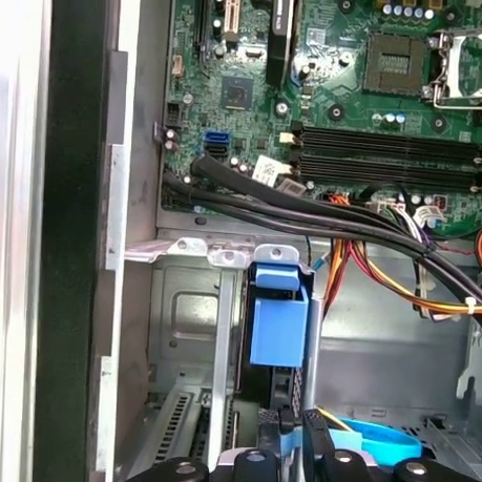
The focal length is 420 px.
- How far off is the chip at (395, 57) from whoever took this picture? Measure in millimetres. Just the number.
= 292
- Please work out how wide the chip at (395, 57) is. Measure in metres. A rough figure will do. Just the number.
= 0.04
